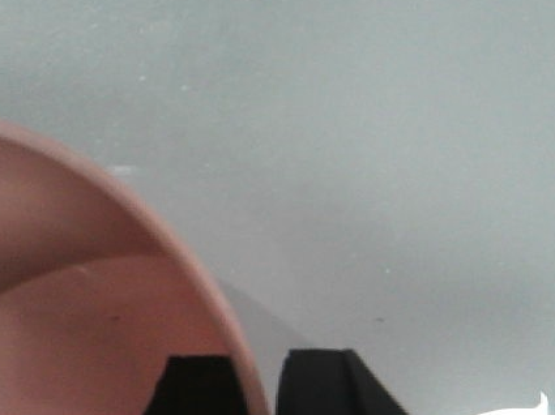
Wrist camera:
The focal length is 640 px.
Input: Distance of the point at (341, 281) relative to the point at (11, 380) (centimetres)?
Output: 8.7
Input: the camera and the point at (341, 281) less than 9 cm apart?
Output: nope
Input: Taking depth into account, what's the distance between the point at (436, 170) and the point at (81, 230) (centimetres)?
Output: 8.9
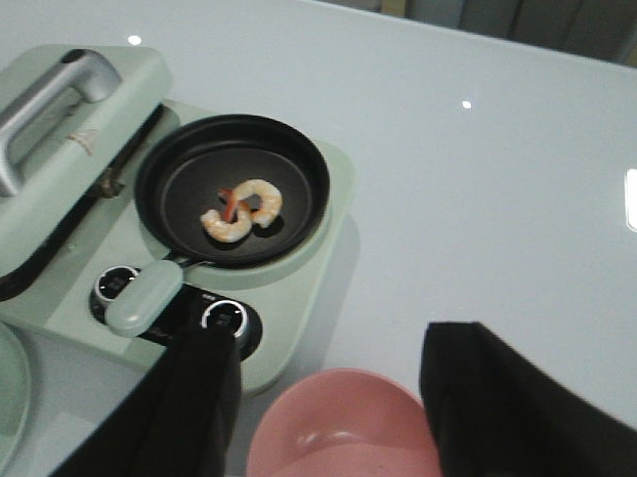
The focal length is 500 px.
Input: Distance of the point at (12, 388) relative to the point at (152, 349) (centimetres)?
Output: 12.5
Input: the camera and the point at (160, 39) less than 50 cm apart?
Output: nope
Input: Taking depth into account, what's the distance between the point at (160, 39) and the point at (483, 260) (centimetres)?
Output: 50.2
